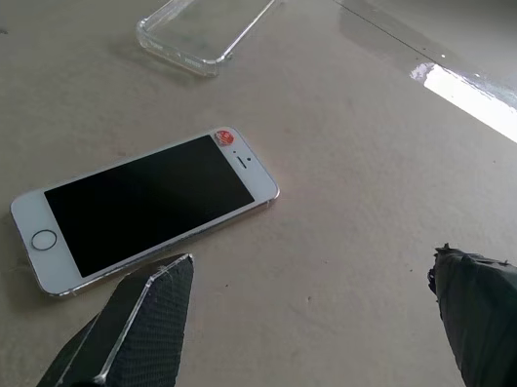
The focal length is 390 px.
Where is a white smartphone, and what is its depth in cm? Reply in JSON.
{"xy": [85, 226], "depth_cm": 17.8}
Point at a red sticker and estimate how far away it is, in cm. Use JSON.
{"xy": [224, 136], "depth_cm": 21.8}
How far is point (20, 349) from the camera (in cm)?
14.9
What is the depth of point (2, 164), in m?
0.192
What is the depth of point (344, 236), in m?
0.197
